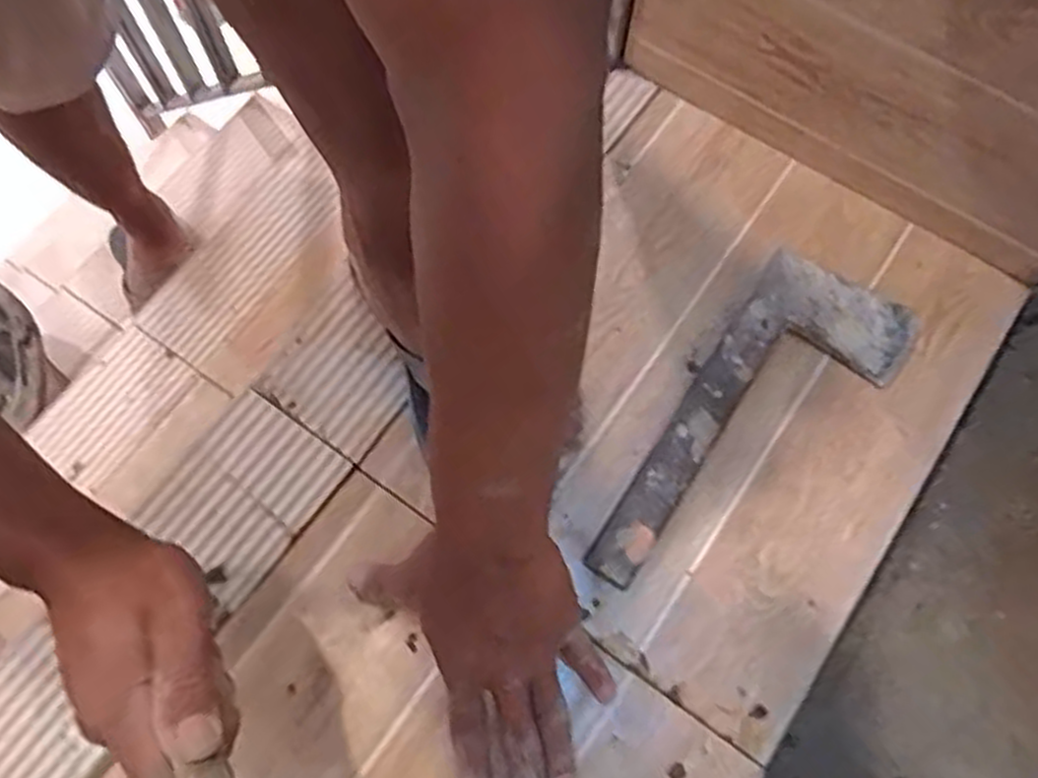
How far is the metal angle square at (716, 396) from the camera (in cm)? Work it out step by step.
Edges: (837, 274), (620, 589)
Real size ≈ 25.9 cm
Apparent size = √((837 − 620)² + (589 − 274)²) = 383 px
Focal length ≈ 790 px
Depth = focal length × real size / apparent size = 790 × 25.9 / 383 = 53.4 cm
